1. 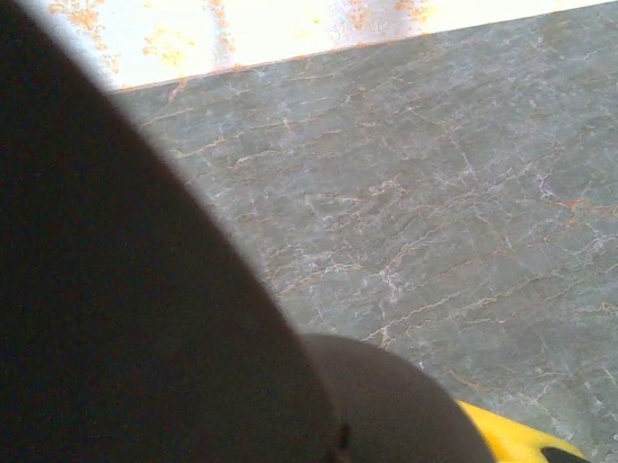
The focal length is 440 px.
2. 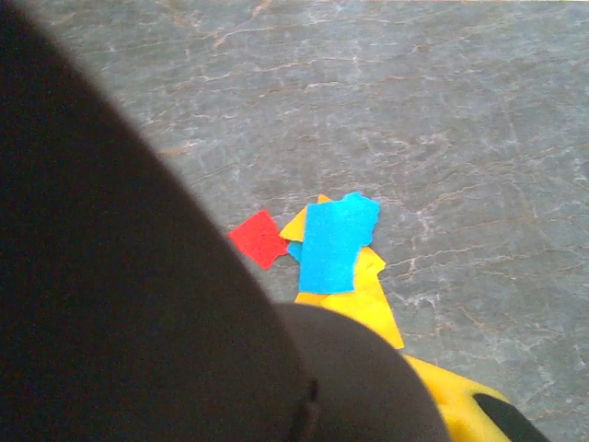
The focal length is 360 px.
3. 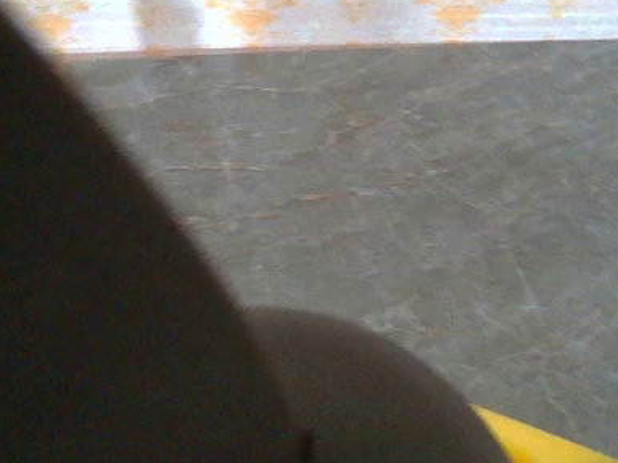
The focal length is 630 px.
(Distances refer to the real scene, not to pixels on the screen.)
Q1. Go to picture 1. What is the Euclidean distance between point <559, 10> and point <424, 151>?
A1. 0.257 m

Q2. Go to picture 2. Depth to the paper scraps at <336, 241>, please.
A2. 0.296 m

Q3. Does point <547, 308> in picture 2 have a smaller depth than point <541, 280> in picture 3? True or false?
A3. true

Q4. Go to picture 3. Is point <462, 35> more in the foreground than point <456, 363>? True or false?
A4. false

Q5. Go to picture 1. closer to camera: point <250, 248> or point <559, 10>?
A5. point <250, 248>

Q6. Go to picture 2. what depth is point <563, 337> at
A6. 0.252 m

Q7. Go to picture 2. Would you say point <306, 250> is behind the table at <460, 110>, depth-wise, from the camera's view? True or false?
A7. false

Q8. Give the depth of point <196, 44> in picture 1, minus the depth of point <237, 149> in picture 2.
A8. 0.141 m

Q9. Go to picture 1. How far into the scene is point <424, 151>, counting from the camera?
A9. 0.381 m

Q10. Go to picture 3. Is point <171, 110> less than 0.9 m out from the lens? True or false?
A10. true

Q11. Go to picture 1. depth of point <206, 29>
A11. 0.483 m

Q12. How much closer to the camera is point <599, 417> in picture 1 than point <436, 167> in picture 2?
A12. 0.087 m

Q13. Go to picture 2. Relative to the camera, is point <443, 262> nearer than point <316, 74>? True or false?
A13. true

